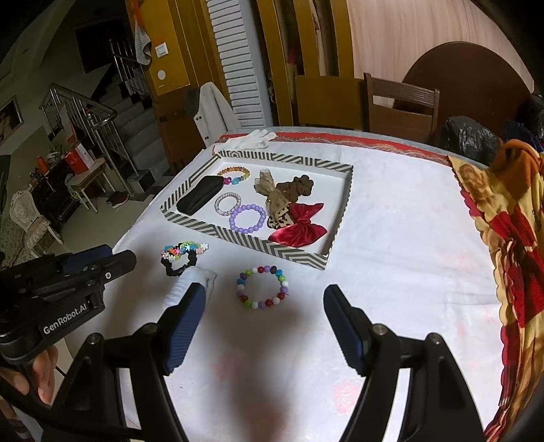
- pixel [356, 152] vs pixel [375, 284] depth delta: 0.22 m
- depth to pixel [119, 244]: 0.39 m
- sensor-to-pixel [233, 332] distance: 0.24 m
- farther item, pixel [316, 299] vs pixel [90, 302]: pixel [316, 299]
- pixel [240, 179] camera range: 0.45 m
